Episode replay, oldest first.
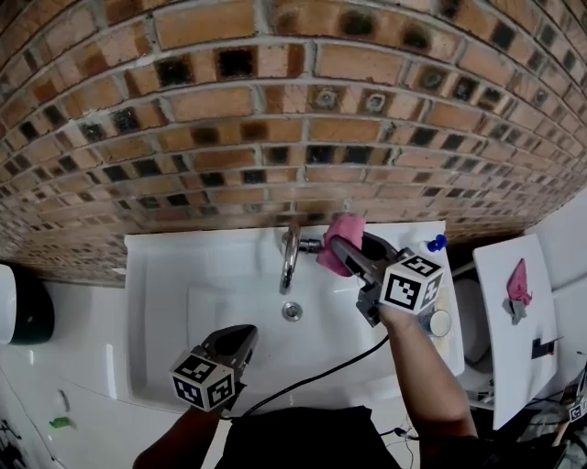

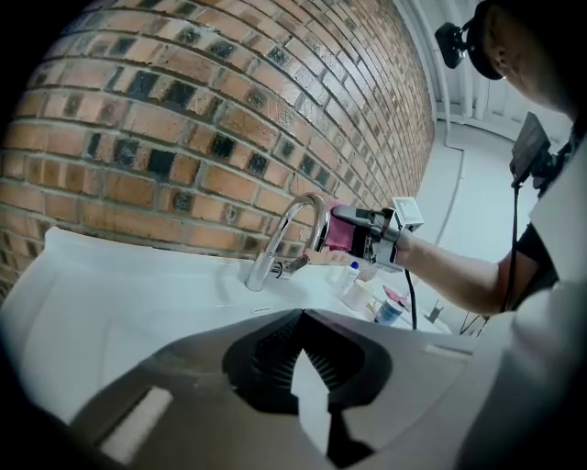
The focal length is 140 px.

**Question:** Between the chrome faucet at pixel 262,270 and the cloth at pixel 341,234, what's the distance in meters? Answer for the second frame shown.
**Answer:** 0.193

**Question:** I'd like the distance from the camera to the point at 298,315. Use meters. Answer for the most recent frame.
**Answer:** 0.094

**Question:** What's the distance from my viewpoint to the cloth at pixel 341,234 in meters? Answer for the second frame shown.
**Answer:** 0.273

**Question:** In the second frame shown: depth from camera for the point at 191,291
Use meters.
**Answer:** 0.229

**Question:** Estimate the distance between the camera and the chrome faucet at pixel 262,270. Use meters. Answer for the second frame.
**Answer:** 0.308

